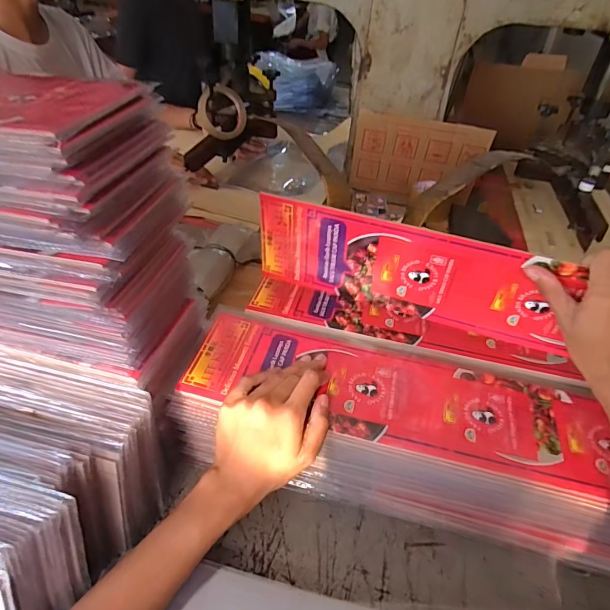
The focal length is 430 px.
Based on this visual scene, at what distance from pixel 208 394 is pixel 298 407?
9.1 centimetres

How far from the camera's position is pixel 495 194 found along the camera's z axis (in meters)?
0.944

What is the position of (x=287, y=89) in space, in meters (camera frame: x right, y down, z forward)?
(-0.050, -0.618, 1.223)

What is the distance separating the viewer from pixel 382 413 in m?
0.385

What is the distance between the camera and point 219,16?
784 mm

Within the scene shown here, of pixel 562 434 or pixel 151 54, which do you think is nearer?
pixel 562 434

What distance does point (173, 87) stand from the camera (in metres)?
2.016

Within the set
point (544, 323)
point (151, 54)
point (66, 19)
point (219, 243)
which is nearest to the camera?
point (544, 323)

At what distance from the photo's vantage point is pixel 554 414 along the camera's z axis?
0.391 meters

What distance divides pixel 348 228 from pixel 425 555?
302mm

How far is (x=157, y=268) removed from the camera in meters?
0.359

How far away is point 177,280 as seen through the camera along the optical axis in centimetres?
39.1

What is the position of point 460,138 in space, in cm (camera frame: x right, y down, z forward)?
(28.5, -30.5, 78.5)

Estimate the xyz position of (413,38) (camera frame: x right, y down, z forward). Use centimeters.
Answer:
(18.1, -44.6, 71.6)

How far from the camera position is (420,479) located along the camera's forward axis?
375mm

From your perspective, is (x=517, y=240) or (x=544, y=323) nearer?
(x=544, y=323)

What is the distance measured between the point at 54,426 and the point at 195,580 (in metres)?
0.173

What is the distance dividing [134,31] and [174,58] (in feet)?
1.203

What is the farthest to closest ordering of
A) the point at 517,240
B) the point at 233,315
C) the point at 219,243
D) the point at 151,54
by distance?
the point at 151,54 > the point at 517,240 > the point at 219,243 > the point at 233,315

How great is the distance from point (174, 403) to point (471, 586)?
299 mm

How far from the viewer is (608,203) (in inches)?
34.65

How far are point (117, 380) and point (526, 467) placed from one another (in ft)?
1.121

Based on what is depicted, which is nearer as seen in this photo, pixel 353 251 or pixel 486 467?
pixel 486 467
